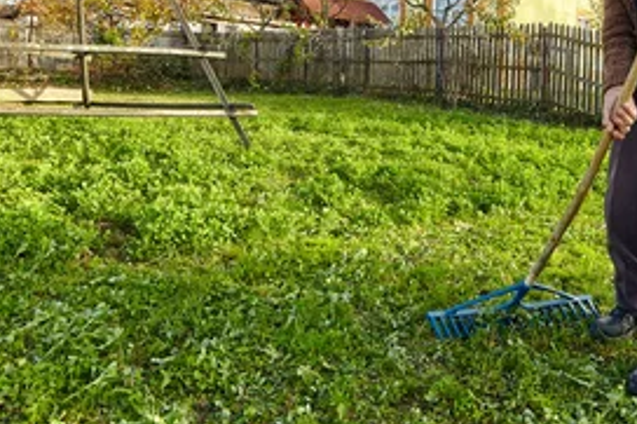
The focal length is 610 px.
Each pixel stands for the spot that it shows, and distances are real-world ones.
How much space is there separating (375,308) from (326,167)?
269cm

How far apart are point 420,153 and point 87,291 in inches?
156

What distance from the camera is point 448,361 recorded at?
114 inches

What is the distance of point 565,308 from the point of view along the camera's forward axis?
3.21 metres

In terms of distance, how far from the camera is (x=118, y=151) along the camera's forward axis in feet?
19.8

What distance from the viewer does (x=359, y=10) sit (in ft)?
87.4

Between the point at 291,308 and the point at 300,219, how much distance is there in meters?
1.55

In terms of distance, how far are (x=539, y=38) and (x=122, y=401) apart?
34.2 feet

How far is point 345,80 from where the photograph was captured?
16552mm

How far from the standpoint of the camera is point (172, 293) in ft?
12.0

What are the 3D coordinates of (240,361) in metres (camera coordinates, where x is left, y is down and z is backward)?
(0.31, 0.64, -2.94)

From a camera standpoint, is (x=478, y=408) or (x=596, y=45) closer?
(x=478, y=408)

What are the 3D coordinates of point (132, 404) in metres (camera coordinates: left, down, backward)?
(0.65, 0.68, -2.57)

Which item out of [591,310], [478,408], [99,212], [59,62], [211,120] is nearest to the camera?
[478,408]

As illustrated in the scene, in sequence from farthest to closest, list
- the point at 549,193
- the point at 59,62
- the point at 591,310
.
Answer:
the point at 59,62, the point at 549,193, the point at 591,310

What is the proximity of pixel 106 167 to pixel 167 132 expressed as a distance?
66.0 inches

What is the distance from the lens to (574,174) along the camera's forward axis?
637 centimetres

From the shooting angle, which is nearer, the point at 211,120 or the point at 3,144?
the point at 3,144

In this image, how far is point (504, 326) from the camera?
3.14m

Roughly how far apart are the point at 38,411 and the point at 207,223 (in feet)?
7.19

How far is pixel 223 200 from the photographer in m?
5.05

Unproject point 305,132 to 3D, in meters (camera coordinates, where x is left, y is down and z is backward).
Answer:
(0.12, -1.05, -7.93)

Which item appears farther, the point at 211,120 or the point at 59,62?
the point at 59,62
